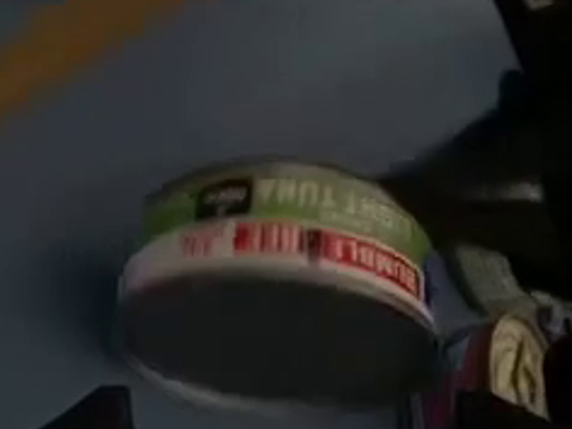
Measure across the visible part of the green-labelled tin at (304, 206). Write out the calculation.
Physical size: about 6.6 cm
Edge pixels: (152, 194), (408, 215)
Size in pixels = sqrt((408 - 152)^2 + (215 - 194)^2) = 257 px
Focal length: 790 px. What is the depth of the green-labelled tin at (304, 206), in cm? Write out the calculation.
Depth = focal length * physical size / size in pixels = 790 * 6.6 / 257 = 20.3 cm
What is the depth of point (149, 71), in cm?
27.2
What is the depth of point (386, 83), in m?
0.413
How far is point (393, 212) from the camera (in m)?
0.201
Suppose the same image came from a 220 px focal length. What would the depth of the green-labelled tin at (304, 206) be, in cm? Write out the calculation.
Depth = focal length * physical size / size in pixels = 220 * 6.6 / 257 = 5.6 cm
